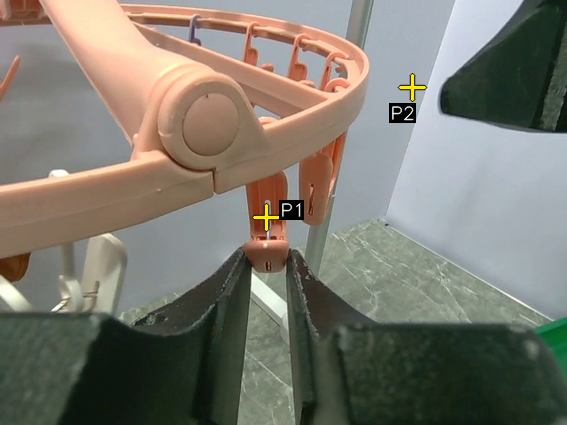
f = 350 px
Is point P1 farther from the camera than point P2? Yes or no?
no
